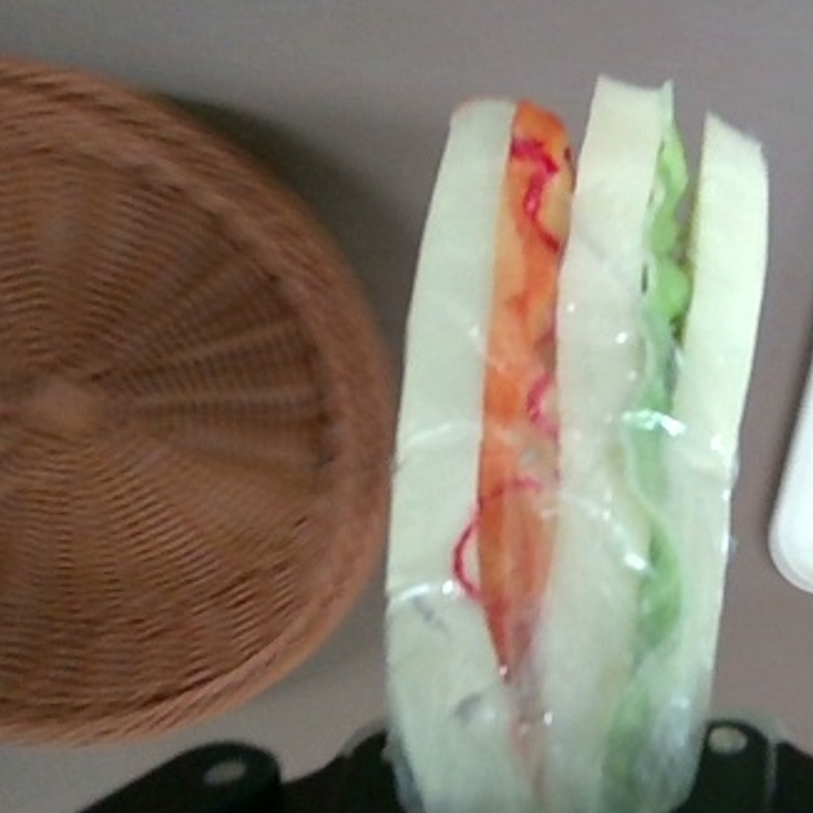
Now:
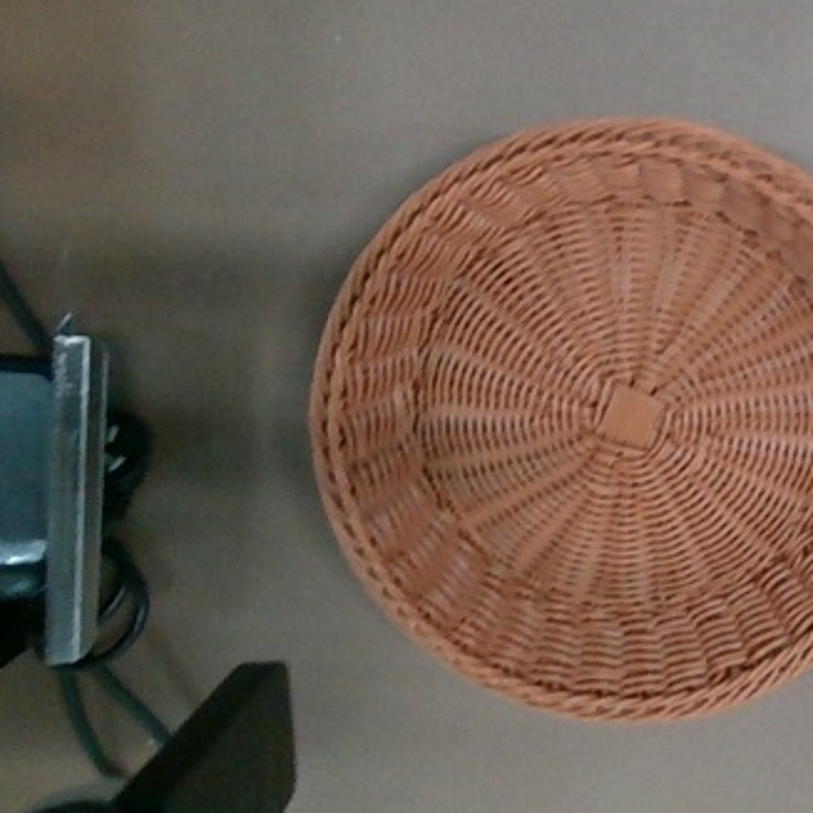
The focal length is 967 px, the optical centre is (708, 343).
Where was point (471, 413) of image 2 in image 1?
out of view
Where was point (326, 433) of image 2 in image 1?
out of view
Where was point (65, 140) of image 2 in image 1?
out of view
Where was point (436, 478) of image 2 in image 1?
out of view
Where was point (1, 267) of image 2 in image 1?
out of view
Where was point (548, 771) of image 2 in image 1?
out of view
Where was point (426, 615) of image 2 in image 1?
out of view
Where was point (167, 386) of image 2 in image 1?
out of view
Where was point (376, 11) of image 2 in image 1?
out of view
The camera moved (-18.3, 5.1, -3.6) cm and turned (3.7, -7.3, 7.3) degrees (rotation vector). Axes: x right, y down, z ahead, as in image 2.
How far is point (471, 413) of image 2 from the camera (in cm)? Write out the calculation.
Same point in image 1: out of view, so can't triangulate
Depth ≈ 49.3 cm
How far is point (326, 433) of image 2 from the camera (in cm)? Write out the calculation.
Same point in image 1: out of view, so can't triangulate
Depth ≈ 45.6 cm
